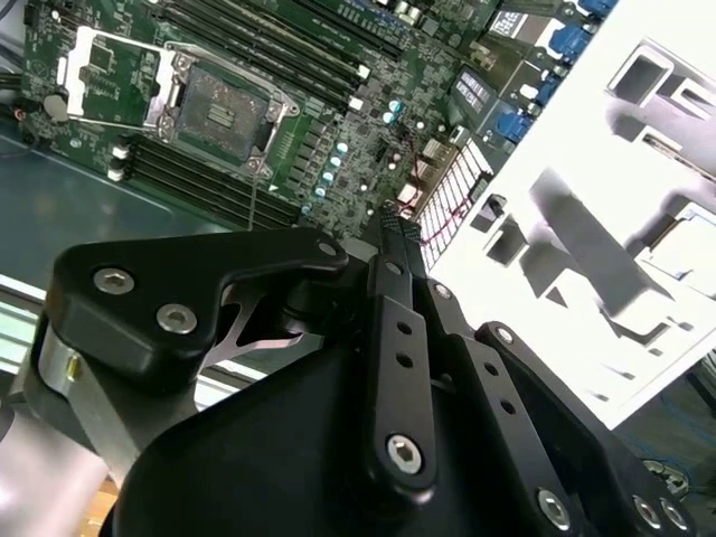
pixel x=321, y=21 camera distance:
298 mm
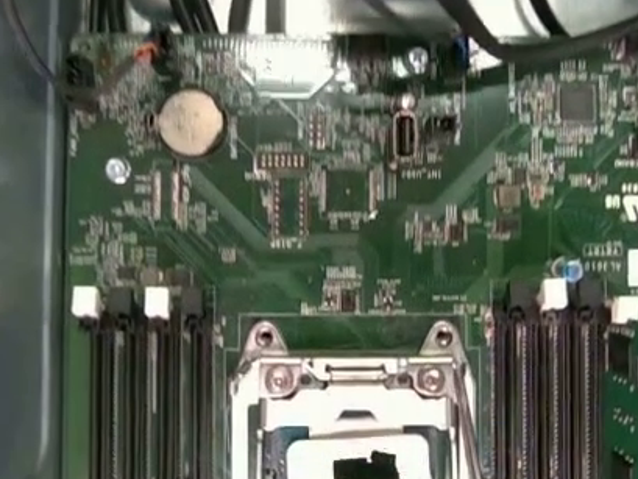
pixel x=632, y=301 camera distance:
174 mm
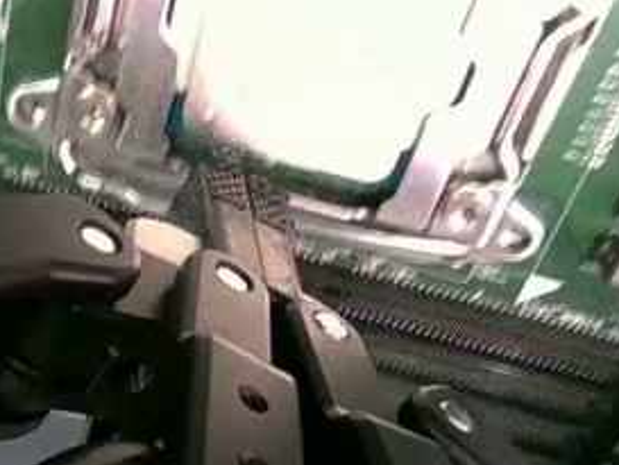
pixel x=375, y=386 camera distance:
118 mm
